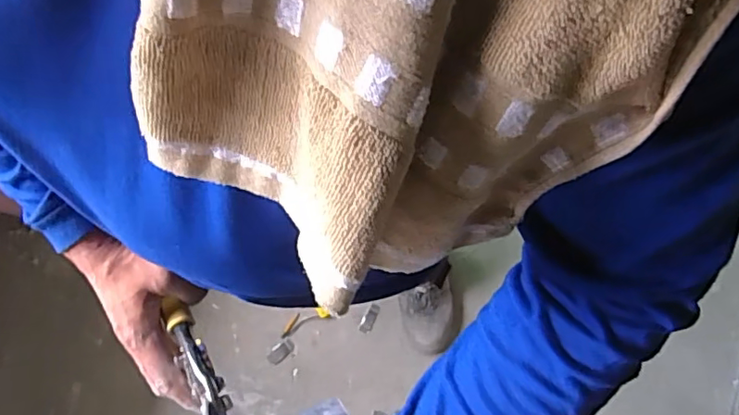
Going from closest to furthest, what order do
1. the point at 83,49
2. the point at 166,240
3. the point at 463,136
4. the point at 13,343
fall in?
the point at 463,136, the point at 83,49, the point at 166,240, the point at 13,343

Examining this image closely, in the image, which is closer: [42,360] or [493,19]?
[493,19]

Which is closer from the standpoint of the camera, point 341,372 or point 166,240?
point 166,240

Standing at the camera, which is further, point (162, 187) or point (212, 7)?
point (162, 187)

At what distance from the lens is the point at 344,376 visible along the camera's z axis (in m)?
1.321

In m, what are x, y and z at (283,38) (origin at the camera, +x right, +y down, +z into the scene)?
(-0.030, -0.058, 0.192)

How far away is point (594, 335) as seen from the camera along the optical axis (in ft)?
0.958

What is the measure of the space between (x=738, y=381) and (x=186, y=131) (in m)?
1.547

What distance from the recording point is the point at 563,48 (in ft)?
0.549

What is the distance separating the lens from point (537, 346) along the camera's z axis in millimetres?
306

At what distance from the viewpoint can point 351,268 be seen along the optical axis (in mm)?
206

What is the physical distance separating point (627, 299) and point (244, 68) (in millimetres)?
218

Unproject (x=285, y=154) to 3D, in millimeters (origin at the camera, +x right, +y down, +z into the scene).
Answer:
(-34, -21, 224)

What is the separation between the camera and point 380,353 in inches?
52.41

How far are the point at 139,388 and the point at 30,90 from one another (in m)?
1.215

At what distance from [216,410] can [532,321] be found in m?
0.228

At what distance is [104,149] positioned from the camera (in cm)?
28.6

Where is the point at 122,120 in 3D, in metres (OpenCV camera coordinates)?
(-0.118, -0.041, 0.266)

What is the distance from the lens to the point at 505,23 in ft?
0.556

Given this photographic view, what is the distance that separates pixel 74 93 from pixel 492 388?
262mm

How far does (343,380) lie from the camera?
1.319 meters

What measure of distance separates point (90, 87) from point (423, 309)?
1123 millimetres

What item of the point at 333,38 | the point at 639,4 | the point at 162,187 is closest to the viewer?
the point at 639,4
